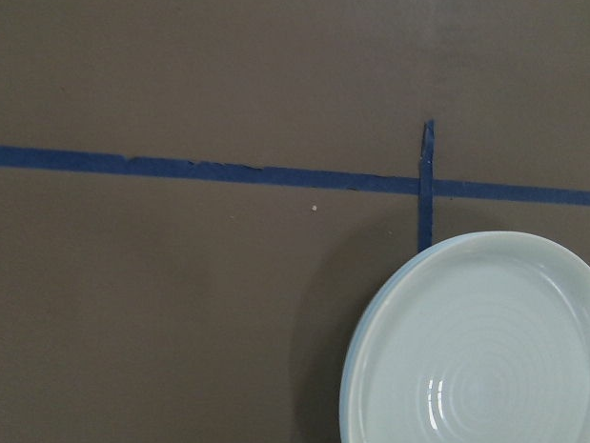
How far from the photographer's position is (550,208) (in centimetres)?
28.9

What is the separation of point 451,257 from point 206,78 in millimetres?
166

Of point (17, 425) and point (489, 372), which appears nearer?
point (17, 425)

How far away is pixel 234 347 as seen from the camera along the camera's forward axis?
235 mm

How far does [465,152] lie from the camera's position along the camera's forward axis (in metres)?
0.275

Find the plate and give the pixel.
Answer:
(477,347)

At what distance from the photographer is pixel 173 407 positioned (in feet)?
0.741

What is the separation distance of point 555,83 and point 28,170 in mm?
314

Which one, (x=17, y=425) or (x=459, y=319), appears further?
(x=459, y=319)

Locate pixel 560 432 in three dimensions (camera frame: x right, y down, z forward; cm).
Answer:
(16.6, 13.2, 27.7)

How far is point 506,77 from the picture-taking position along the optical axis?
284 millimetres

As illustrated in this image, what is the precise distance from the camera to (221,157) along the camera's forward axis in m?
0.238

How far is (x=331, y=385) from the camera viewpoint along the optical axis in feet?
0.811

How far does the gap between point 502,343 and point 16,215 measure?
27.4cm

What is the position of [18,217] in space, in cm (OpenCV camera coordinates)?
(-13.1, -0.2, 21.2)

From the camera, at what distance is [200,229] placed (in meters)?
0.233

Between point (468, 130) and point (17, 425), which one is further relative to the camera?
point (468, 130)

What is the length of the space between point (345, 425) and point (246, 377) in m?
0.060
